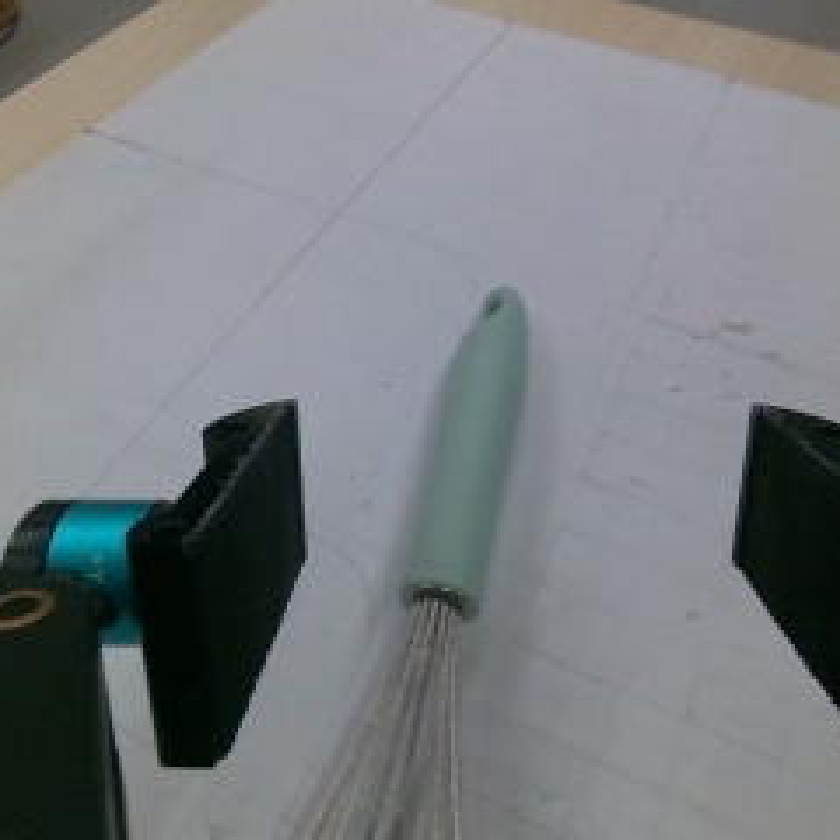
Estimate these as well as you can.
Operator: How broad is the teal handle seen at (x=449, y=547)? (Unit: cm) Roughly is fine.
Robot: 2 cm
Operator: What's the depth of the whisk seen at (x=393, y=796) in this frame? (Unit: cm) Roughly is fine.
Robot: 18 cm
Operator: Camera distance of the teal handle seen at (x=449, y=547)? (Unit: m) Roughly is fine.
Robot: 0.19 m
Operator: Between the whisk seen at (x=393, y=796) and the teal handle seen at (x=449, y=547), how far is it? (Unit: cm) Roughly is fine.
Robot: 6 cm
